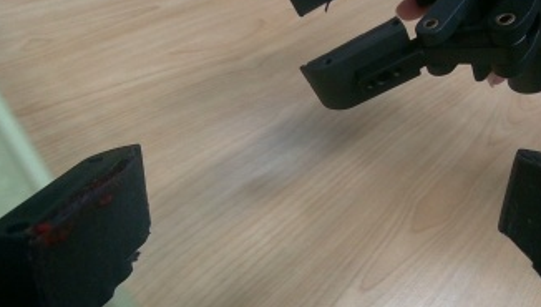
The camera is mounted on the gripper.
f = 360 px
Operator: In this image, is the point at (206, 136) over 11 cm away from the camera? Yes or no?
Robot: Yes
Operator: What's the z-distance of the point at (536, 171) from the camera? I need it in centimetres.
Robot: 7.5 cm
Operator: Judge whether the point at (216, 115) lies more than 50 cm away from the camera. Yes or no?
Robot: No
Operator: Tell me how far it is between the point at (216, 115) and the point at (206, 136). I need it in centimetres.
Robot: 2.1 cm
